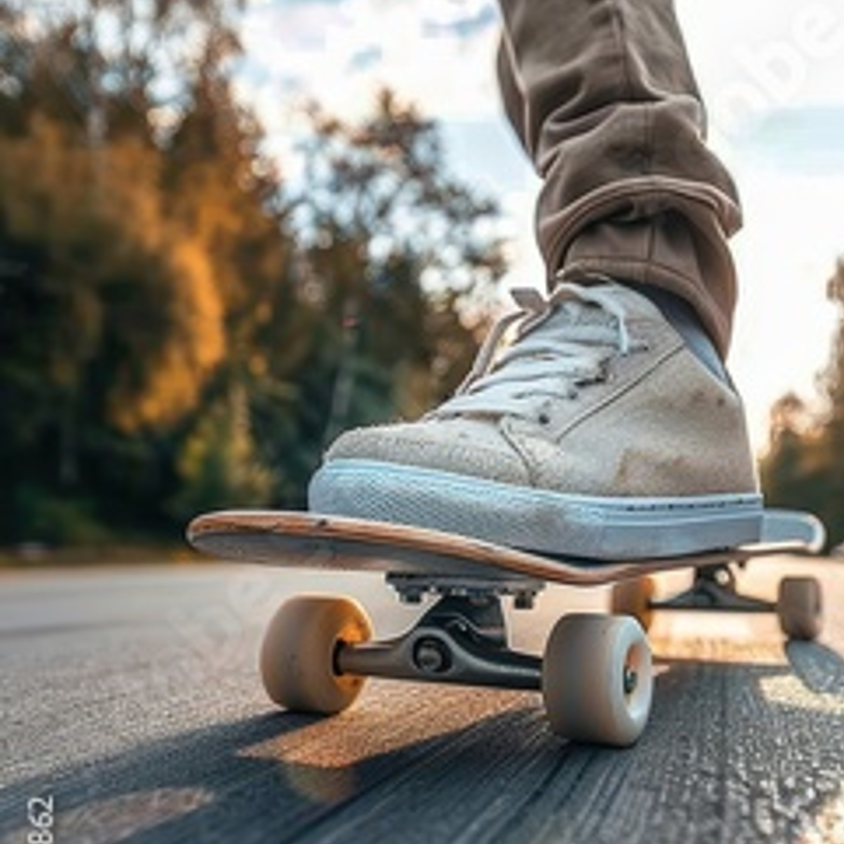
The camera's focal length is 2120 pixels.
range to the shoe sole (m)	1.14
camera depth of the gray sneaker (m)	1.19
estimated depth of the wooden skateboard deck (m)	1.06
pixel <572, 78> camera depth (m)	1.39
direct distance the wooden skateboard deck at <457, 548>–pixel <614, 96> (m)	0.41
